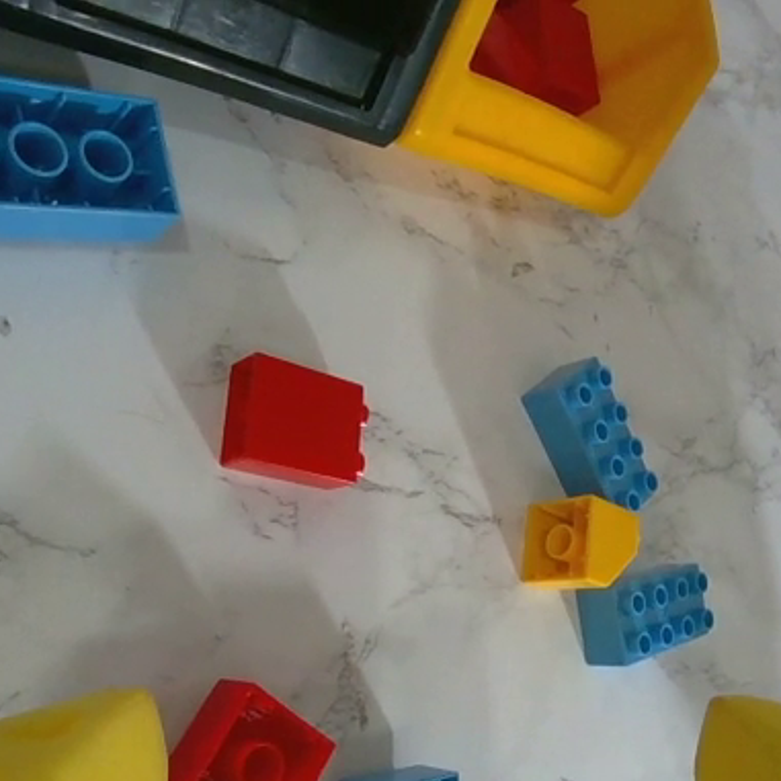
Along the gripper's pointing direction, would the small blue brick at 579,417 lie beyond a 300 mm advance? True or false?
false
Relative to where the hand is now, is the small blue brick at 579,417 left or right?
right
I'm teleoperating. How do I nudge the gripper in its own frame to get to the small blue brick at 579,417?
right: 55 mm, down: 58 mm, forward: 216 mm
